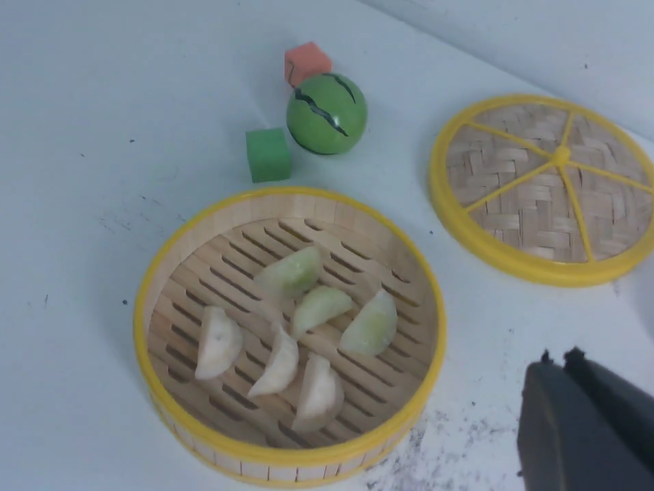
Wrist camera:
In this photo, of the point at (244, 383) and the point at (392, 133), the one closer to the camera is the point at (244, 383).
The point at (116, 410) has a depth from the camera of 0.378 metres.
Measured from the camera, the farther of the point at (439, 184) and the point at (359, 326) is the point at (439, 184).
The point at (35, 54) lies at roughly 0.562 metres from the camera.
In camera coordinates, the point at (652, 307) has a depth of 0.463 metres.
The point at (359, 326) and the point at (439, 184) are 0.151 metres apart.
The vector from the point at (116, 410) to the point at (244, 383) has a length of 0.082 metres.
